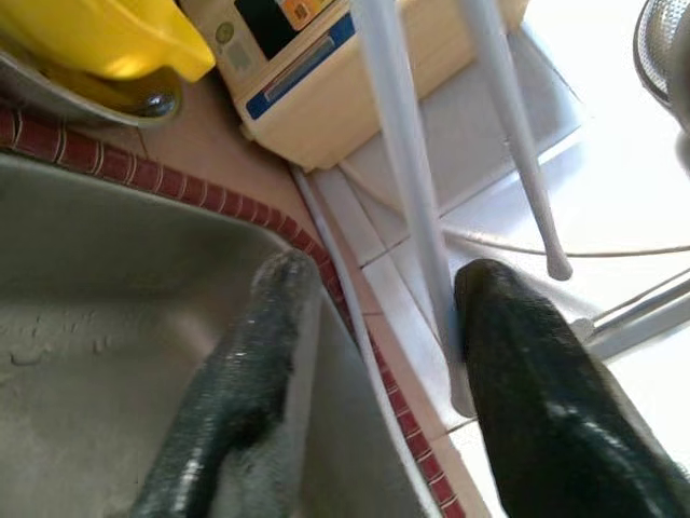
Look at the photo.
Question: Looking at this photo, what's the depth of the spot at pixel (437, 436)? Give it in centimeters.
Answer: Roughly 39.6 cm.

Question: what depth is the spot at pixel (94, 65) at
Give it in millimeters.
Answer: About 208 mm from the camera.

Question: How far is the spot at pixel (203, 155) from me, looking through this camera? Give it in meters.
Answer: Roughly 0.310 m.

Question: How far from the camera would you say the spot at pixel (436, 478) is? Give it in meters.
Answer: Approximately 0.349 m.

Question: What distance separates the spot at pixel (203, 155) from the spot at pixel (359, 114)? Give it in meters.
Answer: approx 0.157 m

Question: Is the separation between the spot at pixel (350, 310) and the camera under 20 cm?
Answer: No.

